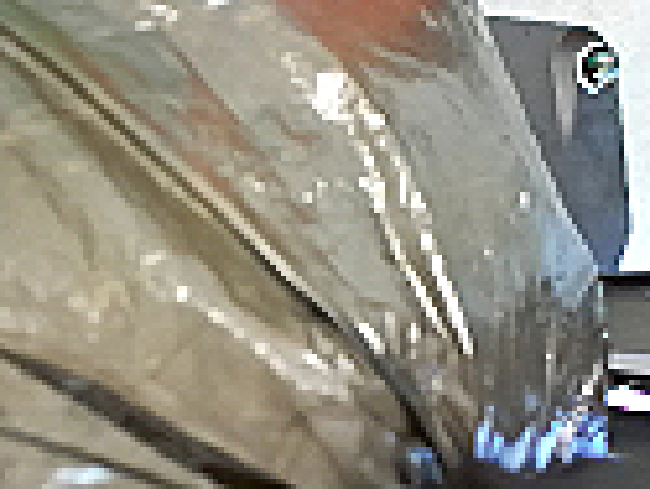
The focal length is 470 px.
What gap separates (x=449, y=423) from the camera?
129mm

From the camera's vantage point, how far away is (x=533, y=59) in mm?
540

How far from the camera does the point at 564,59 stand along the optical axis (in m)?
0.551

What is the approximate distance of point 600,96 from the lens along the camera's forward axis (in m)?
0.577

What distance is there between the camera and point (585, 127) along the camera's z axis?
0.570 meters

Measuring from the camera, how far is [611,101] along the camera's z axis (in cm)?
58.3

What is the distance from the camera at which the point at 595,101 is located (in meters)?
0.574

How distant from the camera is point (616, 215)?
0.591 m

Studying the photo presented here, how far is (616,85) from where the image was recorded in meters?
0.584
